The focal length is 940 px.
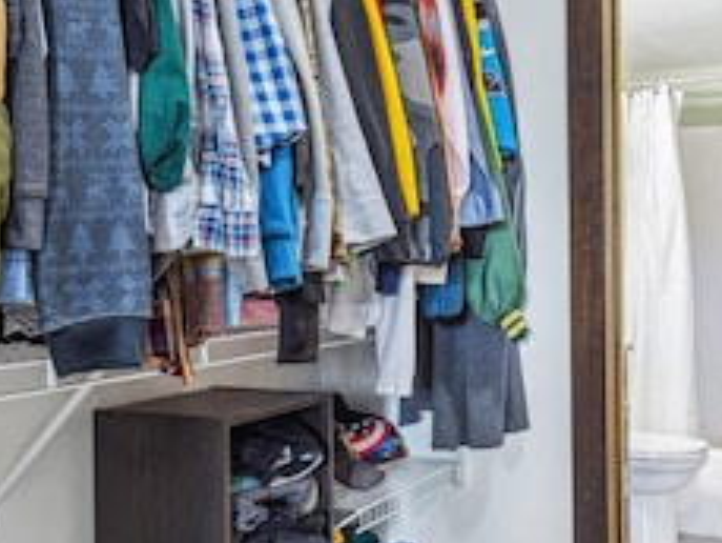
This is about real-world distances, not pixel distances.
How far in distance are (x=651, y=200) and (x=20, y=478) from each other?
3.14m

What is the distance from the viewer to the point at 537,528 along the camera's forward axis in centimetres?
211

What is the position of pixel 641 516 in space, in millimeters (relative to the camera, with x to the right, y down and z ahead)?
(1037, 901, 3329)

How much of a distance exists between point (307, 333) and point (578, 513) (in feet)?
2.99

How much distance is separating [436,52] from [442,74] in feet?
0.15

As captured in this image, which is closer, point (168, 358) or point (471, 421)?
point (168, 358)

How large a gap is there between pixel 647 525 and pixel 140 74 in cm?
281

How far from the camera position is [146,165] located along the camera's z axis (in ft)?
3.62

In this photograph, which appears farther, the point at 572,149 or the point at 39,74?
the point at 572,149

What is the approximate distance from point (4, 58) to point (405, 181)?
2.15 feet

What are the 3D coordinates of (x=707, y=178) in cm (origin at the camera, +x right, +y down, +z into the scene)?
(169, -45, 433)

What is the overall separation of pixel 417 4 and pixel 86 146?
892 millimetres

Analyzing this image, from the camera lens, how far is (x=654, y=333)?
13.4 ft

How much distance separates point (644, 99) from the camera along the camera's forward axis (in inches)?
158

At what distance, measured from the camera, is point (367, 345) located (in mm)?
2370

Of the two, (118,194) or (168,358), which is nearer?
(118,194)

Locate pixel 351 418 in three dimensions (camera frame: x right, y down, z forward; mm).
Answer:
(-7, 334, 2180)

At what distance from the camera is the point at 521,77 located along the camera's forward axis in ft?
6.88

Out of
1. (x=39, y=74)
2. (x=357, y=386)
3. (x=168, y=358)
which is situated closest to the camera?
(x=39, y=74)

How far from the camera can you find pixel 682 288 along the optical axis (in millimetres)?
4056

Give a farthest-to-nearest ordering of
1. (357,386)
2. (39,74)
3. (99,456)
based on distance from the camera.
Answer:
1. (357,386)
2. (99,456)
3. (39,74)

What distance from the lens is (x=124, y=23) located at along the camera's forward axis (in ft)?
3.60

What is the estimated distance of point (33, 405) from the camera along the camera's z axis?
1644 millimetres
